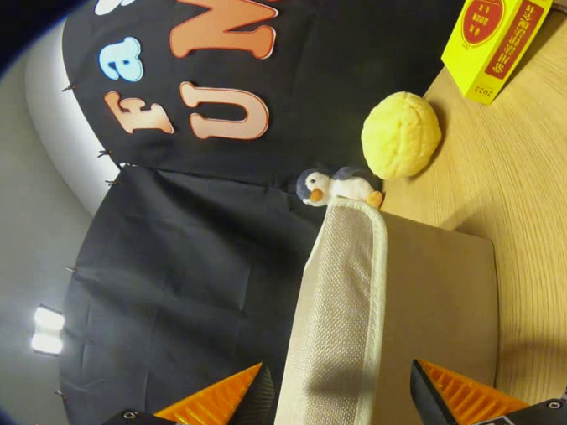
What distance separates the spot at pixel (539, 98) from the camera? Answer in a sentence. The depth is 166mm.
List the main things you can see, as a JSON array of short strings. ["toy penguin", "round yellow ball", "beige fabric box", "yellow and red box", "wooden surface", "black cloth backdrop", "letters on the backdrop", "orange gripper fingers", "ceiling light"]
For the log: distance between the yellow ball at (401, 134) and the spot at pixel (147, 223)? Answer in a sentence. It's about 1177mm.
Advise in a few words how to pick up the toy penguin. Grip its soft body gently.
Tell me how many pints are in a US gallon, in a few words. Eight US pints
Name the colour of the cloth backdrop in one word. Black
